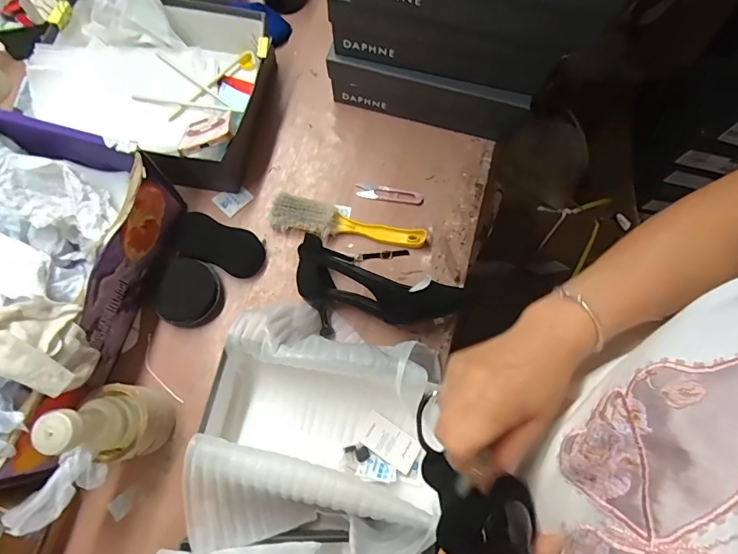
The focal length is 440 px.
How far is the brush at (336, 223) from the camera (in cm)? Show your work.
Edge pixels: (270, 207), (423, 247)
True size across the view ≈ 23.2 cm
Apparent size = √((423 − 270)² + (247 − 207)²) = 158 px
Distance = focal length × true size ÷ apparent size = 440 × 23.2 ÷ 158 = 64.6 cm
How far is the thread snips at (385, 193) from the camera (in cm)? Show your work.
Edge pixels: (356, 190), (423, 199)
True size across the view ≈ 10.5 cm
Apparent size = √((423 − 356)² + (199 − 190)²) = 68 px
Distance = focal length × true size ÷ apparent size = 440 × 10.5 ÷ 68 = 67.9 cm
